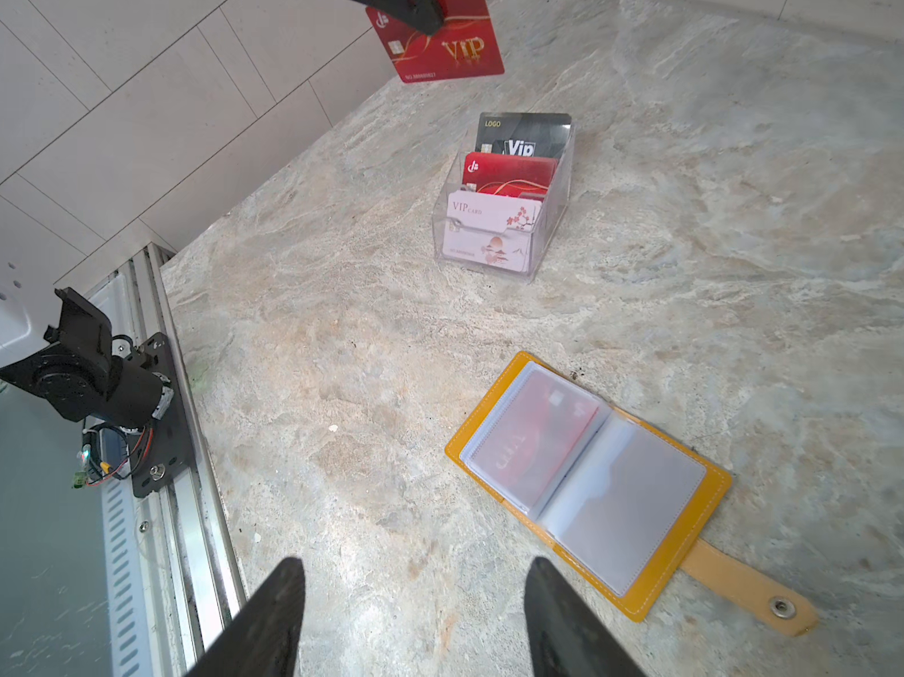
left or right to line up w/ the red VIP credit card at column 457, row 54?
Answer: right
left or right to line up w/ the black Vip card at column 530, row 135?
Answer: right
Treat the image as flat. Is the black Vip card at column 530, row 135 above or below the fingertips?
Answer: above
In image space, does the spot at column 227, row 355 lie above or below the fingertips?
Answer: above
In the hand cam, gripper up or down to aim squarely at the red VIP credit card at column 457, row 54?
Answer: up
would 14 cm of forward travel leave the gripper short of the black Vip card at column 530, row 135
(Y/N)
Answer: Y
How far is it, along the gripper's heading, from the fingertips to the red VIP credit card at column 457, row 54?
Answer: 24.5 cm
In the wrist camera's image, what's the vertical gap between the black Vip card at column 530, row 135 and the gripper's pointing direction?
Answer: up 10.1 cm
